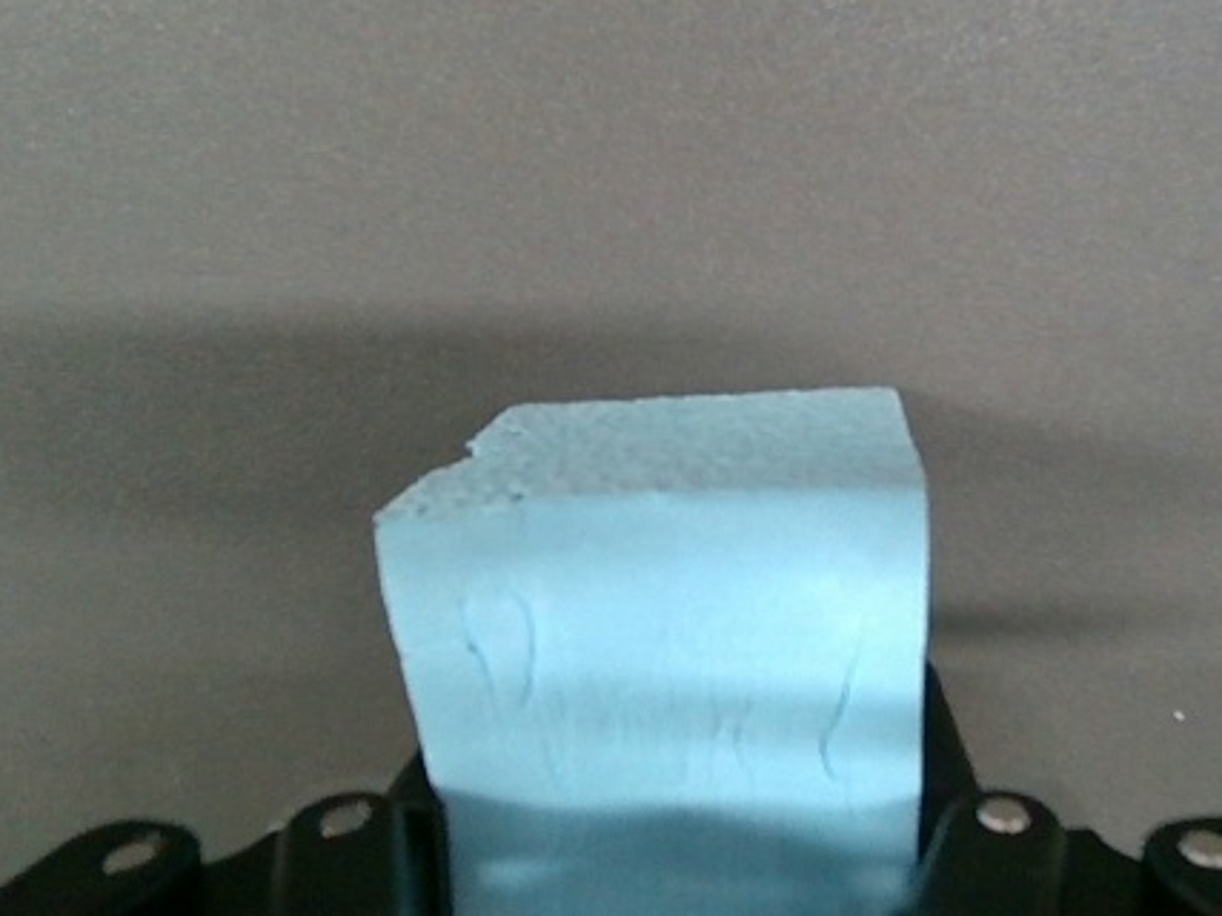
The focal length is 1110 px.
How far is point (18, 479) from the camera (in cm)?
17.3
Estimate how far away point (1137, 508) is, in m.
0.178
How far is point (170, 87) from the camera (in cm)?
16.3
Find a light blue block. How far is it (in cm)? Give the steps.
Pixel: (653, 602)
Edge pixels: (413, 707), (920, 707)
Size in pixels = 920 - 413 = 507 px
True size: about 5.2 cm
Distance from the camera = focal length * true size / size in pixels = 1110 * 5.2 / 507 = 11.4 cm
